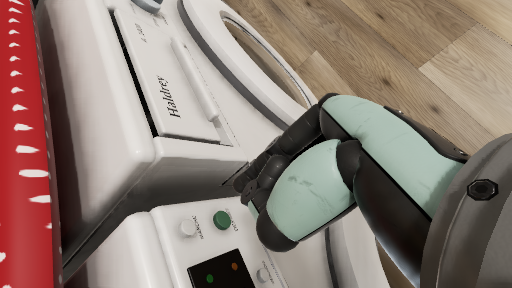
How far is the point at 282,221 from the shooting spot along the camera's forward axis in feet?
0.278

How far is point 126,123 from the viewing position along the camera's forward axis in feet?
0.618

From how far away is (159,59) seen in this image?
272 millimetres

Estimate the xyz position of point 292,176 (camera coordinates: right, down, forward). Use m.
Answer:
(0.013, 0.011, 0.083)

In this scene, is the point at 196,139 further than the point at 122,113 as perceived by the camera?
Yes

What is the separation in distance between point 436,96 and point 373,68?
0.739 feet

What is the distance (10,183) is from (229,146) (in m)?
0.175

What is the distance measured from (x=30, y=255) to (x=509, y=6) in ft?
3.704

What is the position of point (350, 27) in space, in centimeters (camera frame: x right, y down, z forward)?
(37.5, -46.2, 94.9)

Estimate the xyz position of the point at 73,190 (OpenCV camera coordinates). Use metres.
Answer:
(-0.175, 0.045, 0.230)

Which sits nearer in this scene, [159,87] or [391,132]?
[391,132]

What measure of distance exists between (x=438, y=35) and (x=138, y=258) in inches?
39.84

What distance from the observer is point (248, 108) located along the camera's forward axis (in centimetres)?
39.4

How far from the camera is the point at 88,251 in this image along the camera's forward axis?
0.271 meters

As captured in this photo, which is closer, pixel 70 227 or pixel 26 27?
pixel 70 227

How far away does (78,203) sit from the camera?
22.0 cm

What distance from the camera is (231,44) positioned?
40.8 centimetres

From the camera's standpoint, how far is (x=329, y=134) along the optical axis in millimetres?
95

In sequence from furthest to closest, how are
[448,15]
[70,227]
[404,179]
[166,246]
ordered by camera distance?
[448,15]
[70,227]
[166,246]
[404,179]

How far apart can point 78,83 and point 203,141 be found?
14.7 cm

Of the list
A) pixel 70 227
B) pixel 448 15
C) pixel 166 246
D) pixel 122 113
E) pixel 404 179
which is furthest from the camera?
pixel 448 15

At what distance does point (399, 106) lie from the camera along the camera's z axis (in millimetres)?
824

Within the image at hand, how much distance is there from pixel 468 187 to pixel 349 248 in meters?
0.320
